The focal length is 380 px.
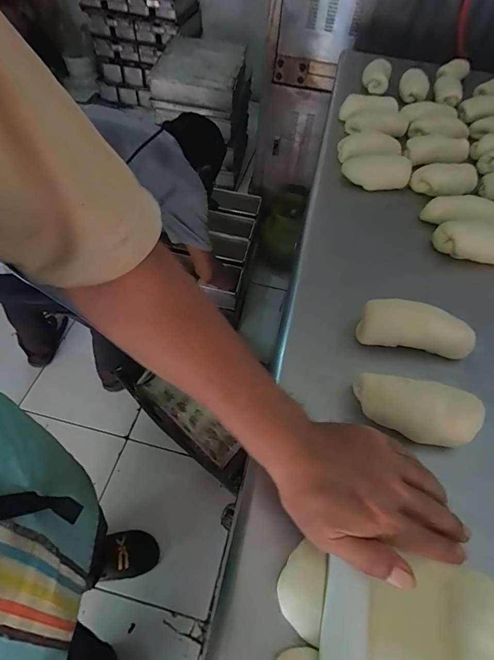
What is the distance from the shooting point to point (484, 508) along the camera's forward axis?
355 millimetres

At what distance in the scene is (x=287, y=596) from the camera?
0.29m

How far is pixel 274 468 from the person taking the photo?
0.985 ft

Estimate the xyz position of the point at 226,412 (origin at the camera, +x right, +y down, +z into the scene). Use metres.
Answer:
(-0.016, 0.065, 0.300)

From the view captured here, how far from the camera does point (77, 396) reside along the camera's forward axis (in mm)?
1381

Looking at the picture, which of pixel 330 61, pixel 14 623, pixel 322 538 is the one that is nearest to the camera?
pixel 322 538

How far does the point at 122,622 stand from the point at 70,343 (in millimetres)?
908

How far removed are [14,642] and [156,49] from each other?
274.7 centimetres

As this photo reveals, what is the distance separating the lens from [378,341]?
440 mm

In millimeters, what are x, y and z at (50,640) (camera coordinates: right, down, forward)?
(-253, 401, 496)

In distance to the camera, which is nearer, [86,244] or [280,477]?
[86,244]

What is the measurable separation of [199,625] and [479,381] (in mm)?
1024

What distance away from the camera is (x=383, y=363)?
0.44 metres

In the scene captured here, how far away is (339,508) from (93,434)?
1.22m

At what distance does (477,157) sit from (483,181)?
0.278 ft

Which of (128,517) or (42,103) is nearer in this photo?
(42,103)

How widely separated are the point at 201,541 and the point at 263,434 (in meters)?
1.00

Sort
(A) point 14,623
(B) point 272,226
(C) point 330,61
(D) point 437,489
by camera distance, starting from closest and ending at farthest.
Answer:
(D) point 437,489
(A) point 14,623
(C) point 330,61
(B) point 272,226

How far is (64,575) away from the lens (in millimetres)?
514

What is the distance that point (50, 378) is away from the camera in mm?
1431

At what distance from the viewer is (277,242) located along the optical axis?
1726 mm

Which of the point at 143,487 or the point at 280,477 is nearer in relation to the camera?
the point at 280,477

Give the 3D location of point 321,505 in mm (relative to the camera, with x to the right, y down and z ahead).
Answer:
(55, 128, 282)
